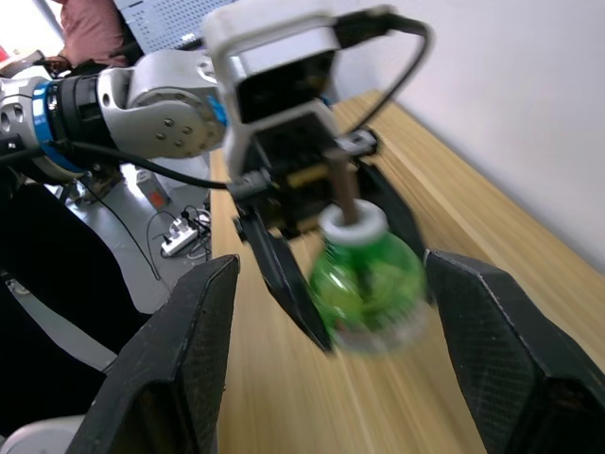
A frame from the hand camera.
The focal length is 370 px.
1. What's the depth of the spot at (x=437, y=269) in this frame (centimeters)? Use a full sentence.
In this image, the depth of the spot at (x=437, y=269) is roughly 9.8 centimeters.
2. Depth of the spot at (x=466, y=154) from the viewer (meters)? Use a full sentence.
Along the camera's viewing axis, the spot at (x=466, y=154) is 0.429 meters out.
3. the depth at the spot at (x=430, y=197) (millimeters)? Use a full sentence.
Along the camera's viewing axis, the spot at (x=430, y=197) is 413 millimeters out.
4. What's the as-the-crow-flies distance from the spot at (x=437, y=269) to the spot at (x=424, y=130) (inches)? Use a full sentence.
Going straight from the spot at (x=437, y=269) to the spot at (x=424, y=130) covers 17.3 inches.
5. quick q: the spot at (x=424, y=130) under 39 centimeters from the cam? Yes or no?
No
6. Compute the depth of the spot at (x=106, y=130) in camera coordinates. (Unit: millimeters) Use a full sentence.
Measured from the camera, the spot at (x=106, y=130) is 247 millimeters away.
